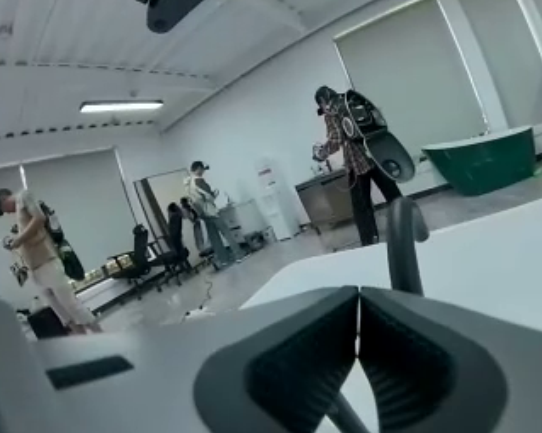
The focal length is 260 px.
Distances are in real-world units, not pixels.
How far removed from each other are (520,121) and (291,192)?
360.1cm

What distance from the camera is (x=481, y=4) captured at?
1.743m

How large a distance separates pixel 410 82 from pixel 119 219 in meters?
5.311

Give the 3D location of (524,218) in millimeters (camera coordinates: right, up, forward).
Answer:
(757, -49, 544)

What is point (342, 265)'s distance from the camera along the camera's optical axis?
94.0 centimetres

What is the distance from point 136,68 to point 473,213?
4.468 m

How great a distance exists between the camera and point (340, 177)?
3160 millimetres

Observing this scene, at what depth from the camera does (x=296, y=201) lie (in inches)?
168.30

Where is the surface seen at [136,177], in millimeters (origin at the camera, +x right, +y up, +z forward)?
(-2580, 646, 4920)

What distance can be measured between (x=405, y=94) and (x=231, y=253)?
3.573 metres

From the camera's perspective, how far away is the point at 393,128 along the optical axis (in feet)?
10.154

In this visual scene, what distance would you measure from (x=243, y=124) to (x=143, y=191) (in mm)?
2248

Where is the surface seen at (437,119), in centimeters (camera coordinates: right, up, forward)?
(215.9, 124.1, 270.6)

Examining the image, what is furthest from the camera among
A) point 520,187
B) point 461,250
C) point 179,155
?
point 179,155

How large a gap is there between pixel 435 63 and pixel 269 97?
260.5 cm

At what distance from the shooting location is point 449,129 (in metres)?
2.662

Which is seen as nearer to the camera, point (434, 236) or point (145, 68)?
point (434, 236)

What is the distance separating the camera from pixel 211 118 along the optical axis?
4711 mm

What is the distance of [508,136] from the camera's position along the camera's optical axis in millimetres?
1730

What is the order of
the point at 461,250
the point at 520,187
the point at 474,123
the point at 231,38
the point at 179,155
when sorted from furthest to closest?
the point at 179,155, the point at 231,38, the point at 474,123, the point at 520,187, the point at 461,250

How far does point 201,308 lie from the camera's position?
9.297 ft

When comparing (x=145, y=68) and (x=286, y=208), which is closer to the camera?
(x=145, y=68)
